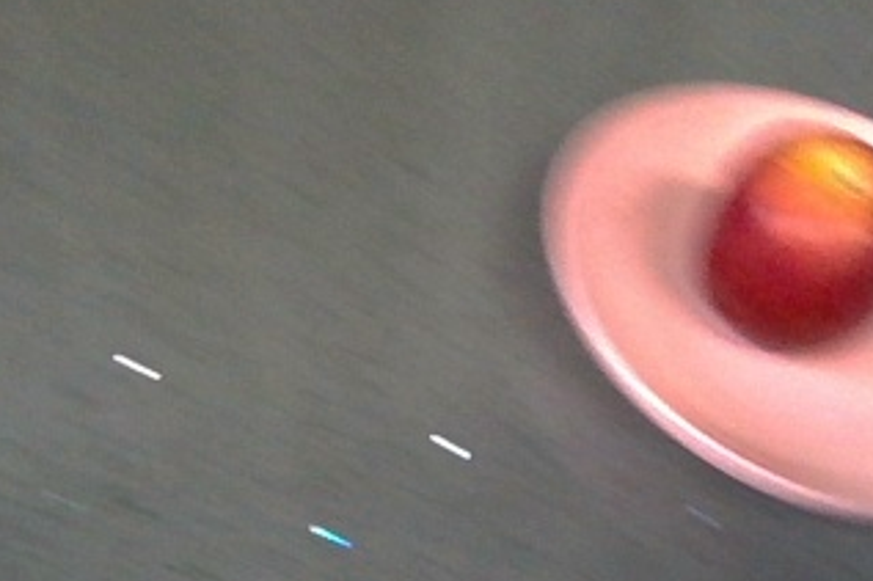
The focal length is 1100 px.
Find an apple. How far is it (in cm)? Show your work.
Position in the image: (813, 218)
Edge pixels: (772, 344), (842, 135)
Span in the image = √((842 − 772)² + (344 − 135)²) = 220 px
Actual span ≈ 7.9 cm
Distance = focal length × actual span / span in the image = 1100 × 7.9 / 220 = 39.5 cm
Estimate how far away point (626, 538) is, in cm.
35.6
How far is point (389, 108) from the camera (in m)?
0.473
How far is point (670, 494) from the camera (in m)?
0.370
